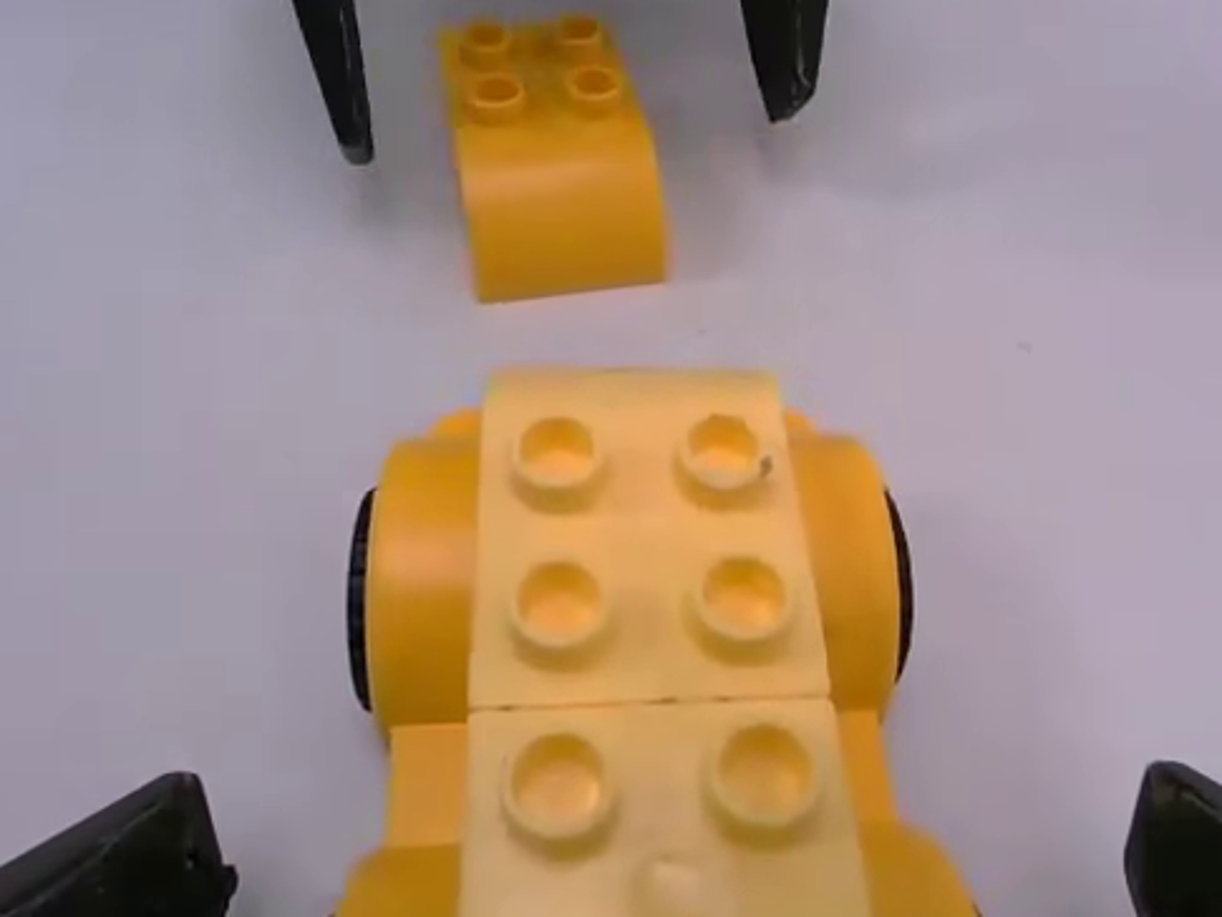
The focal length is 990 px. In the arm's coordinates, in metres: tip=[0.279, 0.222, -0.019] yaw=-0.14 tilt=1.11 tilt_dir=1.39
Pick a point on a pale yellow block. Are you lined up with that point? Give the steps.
Pale yellow block: at (661, 855)
Where the gripper would land if lowered vertically: (675, 824)
Error right in the image: about -0.003 m
Error up in the image: about -0.006 m
Image right, in the arm's axes = (cos(yaw), sin(yaw)) = (cos(-0.14), sin(-0.14)) = (0.990, -0.140)
Image up, in the arm's axes = (-sin(yaw), cos(yaw)) = (0.140, 0.990)
Move = error right * image right + error up * image up = -0.003 * (0.990, -0.140) + (-0.006) * (0.140, 0.990) = (-0.004, -0.006) m
Target = tip + move = (0.279, 0.222) + (-0.004, -0.006) = (0.275, 0.216) m
Distance to move = sqrt((-0.004)^2 + (-0.006)^2) = 0.007 m
Lined up (within 0.02 m)? 0.007 < 0.02, so yes
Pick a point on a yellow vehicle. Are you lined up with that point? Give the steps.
Yellow vehicle: at (628, 590)
Where the gripper would land if lowered vertically: (675, 824)
Error right in the image: about -0.006 m
Error up in the image: about 0.016 m
Image right, in the arm's axes = (cos(yaw), sin(yaw)) = (cos(-0.14), sin(-0.14)) = (0.990, -0.140)
Image up, in the arm's axes = (-sin(yaw), cos(yaw)) = (0.140, 0.990)
Move = error right * image right + error up * image up = -0.006 * (0.990, -0.140) + 0.016 * (0.140, 0.990) = (-0.004, 0.017) m
Target = tip + move = (0.279, 0.222) + (-0.004, 0.017) = (0.275, 0.239) m
Distance to move = sqrt((-0.004)^2 + 0.017^2) = 0.017 m
Lined up (within 0.02 m)? 0.017 < 0.02, so yes
